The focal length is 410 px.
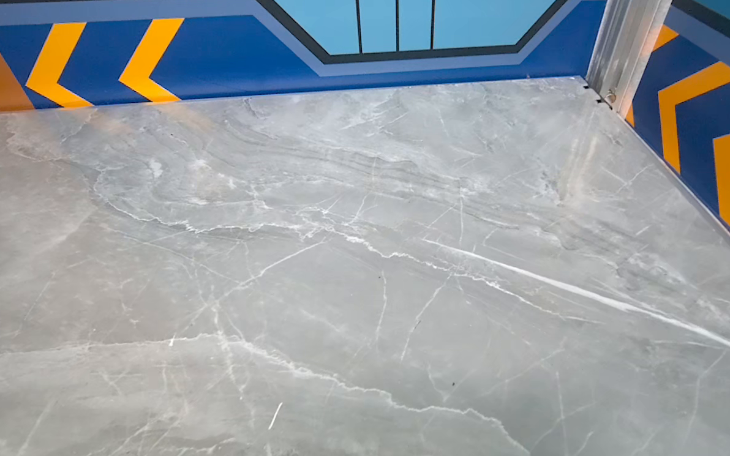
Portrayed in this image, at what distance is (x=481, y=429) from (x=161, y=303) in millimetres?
180

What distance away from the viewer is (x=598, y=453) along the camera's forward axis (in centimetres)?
16.2

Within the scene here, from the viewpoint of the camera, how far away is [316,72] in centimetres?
43.9

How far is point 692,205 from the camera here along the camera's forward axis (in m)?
0.265

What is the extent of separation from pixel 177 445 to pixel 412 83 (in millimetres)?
378

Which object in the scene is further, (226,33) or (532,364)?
(226,33)

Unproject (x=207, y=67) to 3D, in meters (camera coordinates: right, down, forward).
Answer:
(-0.150, -0.146, 0.432)

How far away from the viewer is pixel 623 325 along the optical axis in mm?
204

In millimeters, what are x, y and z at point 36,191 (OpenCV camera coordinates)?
(-228, -22, 318)

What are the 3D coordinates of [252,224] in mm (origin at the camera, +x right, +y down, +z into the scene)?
(-71, -1, 279)

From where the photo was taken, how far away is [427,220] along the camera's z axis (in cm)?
27.2

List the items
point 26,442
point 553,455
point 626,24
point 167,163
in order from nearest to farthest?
point 553,455 < point 26,442 < point 167,163 < point 626,24

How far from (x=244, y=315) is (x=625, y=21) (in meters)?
0.423

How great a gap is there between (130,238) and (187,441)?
0.141 m

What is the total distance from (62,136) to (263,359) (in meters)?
0.283

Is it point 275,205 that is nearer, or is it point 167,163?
point 275,205

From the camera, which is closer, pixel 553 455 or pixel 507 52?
pixel 553 455

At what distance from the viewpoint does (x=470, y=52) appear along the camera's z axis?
0.434m

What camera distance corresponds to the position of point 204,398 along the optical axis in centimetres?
19.7

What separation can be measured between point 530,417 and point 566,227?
12.9 cm

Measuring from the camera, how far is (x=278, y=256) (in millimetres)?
258

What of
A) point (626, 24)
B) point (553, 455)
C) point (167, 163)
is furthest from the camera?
point (626, 24)

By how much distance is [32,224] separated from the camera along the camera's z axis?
0.963 feet
